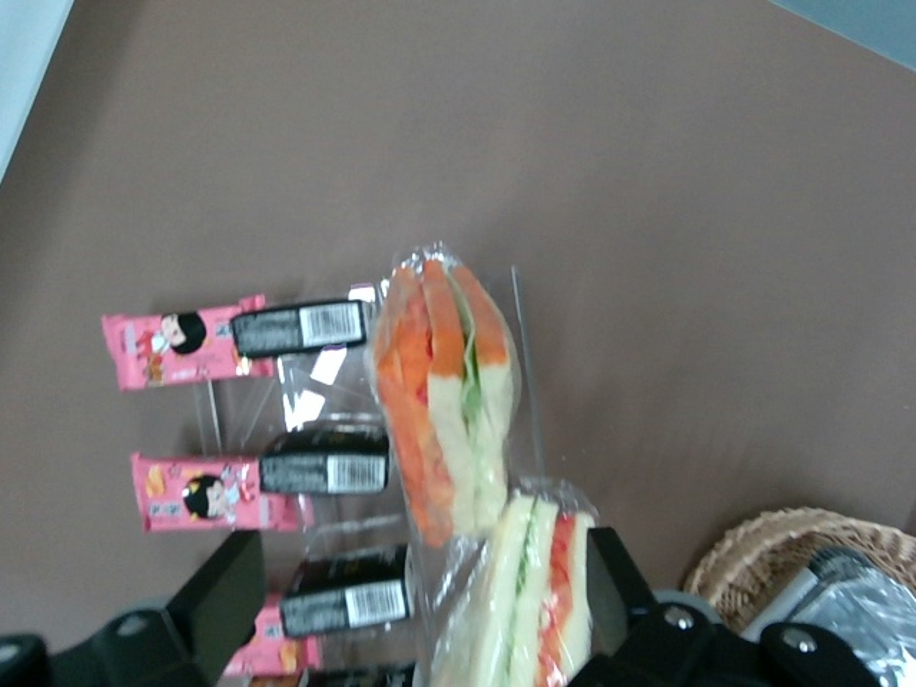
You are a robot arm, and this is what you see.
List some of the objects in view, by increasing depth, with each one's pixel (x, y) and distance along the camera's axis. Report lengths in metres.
wrapped sandwich: [444, 364], 0.198 m
wrapped sandwich: [523, 619], 0.257 m
black snack package: [299, 328], 0.305 m
black snack package: [319, 457], 0.308 m
black snack package: [359, 588], 0.313 m
pink snack package: [188, 347], 0.379 m
clear plastic package: [852, 598], 0.383 m
pink snack package: [176, 493], 0.383 m
pink snack package: [268, 651], 0.391 m
brown wicker basket: [759, 557], 0.416 m
clear plastic package: [398, 641], 0.432 m
clear plastic package: [329, 385], 0.445 m
clear acrylic display stand: [236, 417], 0.447 m

